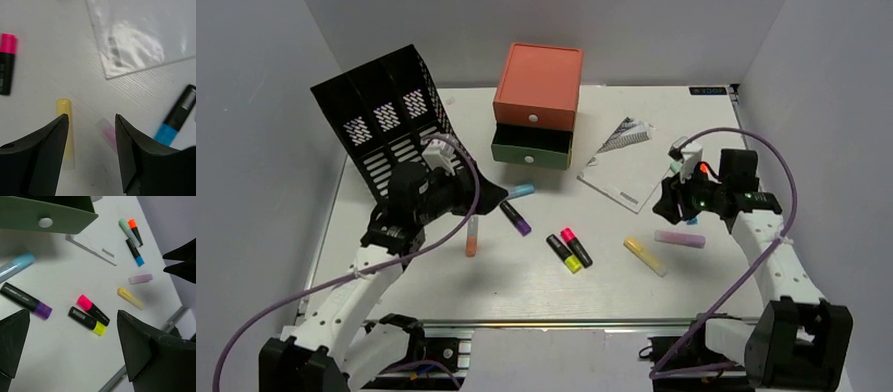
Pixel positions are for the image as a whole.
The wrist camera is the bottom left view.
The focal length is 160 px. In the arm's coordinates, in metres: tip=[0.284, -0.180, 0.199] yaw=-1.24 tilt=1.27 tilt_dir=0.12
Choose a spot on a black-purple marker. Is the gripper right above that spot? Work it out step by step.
Black-purple marker: pixel (26, 301)
Spot straight below the gripper: (18, 330)
Error right in the image: about 0.002 m
Error up in the image: about 0.053 m
Image right, in the arm's axes = (cos(yaw), sin(yaw)) = (cos(-1.24), sin(-1.24)) = (0.325, -0.946)
Image up, in the arm's axes = (-sin(yaw), cos(yaw)) = (0.946, 0.325)
Move = error right * image right + error up * image up = 0.002 * (0.325, -0.946) + 0.053 * (0.946, 0.325) = (0.051, 0.015) m
New position = tip + move = (0.284, -0.180) + (0.051, 0.015) = (0.335, -0.165) m
Length of the move = sqrt(0.051^2 + 0.015^2) = 0.053 m
Lined up (within 0.02 m)? 0.053 >= 0.02, so no
